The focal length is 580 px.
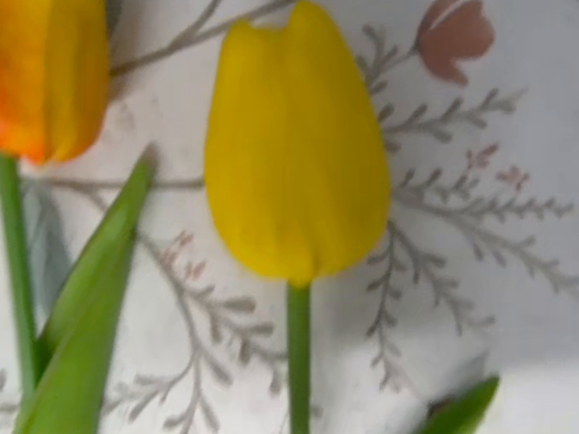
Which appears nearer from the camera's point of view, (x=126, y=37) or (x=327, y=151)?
(x=327, y=151)

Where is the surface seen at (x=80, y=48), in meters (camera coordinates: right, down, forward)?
(-0.037, -0.027, 0.107)

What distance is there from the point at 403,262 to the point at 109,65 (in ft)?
0.24

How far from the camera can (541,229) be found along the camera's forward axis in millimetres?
119

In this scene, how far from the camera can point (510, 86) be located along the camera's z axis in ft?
0.39

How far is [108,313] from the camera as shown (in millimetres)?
124

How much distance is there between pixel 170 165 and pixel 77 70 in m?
0.03

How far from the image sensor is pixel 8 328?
0.425 ft

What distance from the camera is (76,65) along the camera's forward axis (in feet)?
0.35

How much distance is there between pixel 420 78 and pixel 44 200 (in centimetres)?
8.3

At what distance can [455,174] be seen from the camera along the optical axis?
0.12 meters

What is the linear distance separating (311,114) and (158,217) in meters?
0.04

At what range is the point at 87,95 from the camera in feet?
0.36

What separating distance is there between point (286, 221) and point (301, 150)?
0.43 inches

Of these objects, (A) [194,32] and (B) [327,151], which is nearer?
(B) [327,151]

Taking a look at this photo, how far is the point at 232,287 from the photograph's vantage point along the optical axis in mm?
125

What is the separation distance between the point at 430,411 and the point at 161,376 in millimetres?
60

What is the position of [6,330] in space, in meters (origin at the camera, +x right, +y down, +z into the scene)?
(-0.066, 0.025, 0.130)

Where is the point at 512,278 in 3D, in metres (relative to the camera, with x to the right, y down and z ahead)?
(0.045, 0.012, 0.120)

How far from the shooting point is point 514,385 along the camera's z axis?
121 mm
